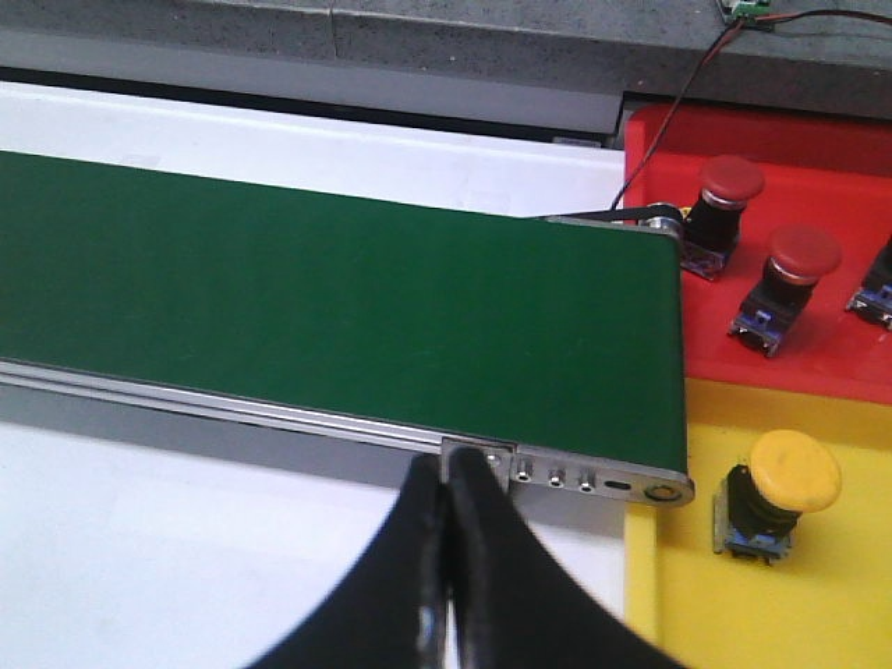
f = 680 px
From the viewpoint of someone looking out from the camera, is the yellow tray @ column 816, row 609 on their right or left?

right

A puck slides from the yellow tray @ column 816, row 609 horizontally toward the right border of the image. Will it go over the image's central vertical line?

no

